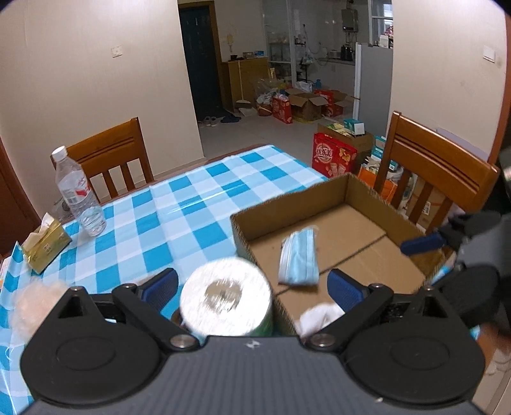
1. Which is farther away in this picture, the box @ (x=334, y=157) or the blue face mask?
the box
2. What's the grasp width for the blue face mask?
2.0 in
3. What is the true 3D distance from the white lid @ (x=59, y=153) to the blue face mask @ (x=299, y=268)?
19.4 in
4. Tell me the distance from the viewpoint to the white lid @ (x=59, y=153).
13.6 in
